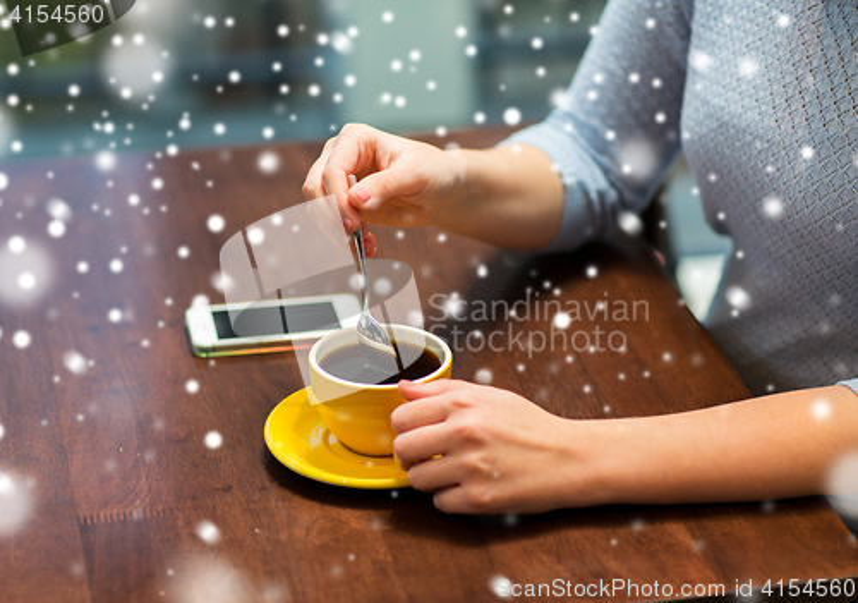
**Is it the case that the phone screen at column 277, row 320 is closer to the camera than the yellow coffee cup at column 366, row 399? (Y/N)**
N

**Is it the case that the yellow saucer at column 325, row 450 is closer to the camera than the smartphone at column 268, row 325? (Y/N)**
Y

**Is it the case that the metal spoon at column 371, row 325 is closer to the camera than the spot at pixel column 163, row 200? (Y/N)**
Y

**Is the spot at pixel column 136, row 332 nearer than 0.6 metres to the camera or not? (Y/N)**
N

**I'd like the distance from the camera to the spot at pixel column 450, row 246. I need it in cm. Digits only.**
109.3

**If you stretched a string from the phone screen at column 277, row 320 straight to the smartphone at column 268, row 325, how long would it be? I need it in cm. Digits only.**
1.1

